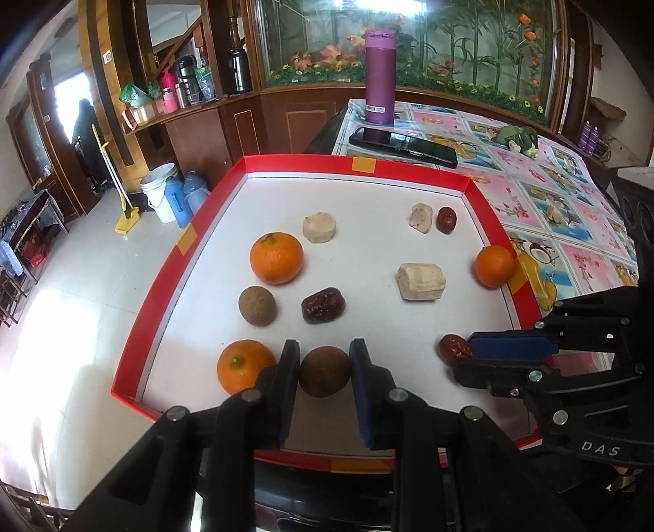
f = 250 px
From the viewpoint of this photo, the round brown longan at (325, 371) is 4.2 inches away.
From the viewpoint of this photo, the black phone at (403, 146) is 12.9 inches away.
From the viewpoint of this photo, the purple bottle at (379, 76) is 14.3 inches away.
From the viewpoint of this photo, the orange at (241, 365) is 4.3 inches away.
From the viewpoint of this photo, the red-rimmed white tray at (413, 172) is 9.6 inches away.
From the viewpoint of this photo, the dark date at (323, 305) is 5.7 inches away.
